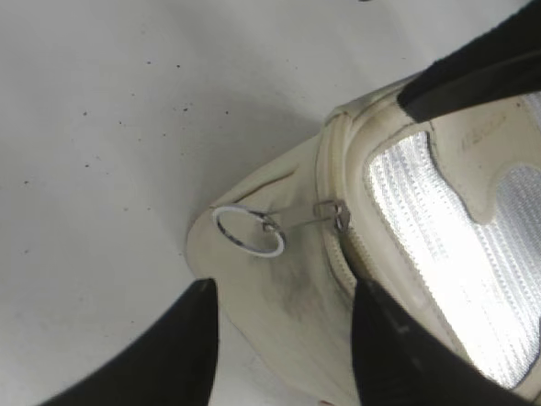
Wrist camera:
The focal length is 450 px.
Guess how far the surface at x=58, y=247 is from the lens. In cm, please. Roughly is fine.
From where the picture was taken, the surface at x=58, y=247 is about 25 centimetres away.
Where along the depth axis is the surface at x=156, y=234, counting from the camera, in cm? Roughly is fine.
In this image, the depth of the surface at x=156, y=234 is roughly 27 centimetres.
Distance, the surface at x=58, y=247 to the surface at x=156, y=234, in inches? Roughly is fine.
Taking depth into account, the surface at x=58, y=247 and the surface at x=156, y=234 are 2 inches apart.
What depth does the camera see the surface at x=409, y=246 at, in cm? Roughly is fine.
The depth of the surface at x=409, y=246 is 17 centimetres.
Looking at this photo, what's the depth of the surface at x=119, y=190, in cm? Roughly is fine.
The estimated depth of the surface at x=119, y=190 from the camera is 27 centimetres.
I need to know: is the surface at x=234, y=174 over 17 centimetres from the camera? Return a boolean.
true
